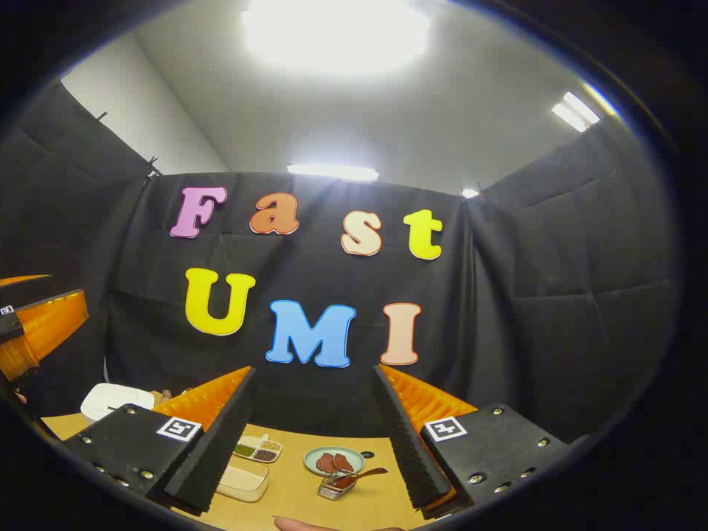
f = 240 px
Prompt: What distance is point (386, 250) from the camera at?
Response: It's 42.1 inches away.

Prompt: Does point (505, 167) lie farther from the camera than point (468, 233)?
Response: Yes

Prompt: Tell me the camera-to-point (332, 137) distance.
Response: Approximately 98.9 inches.

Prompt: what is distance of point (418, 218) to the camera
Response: Maybe 45.6 inches.

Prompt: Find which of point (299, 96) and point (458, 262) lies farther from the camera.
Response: I think point (299, 96).

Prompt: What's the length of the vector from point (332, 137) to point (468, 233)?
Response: I'd say 88.2 inches.

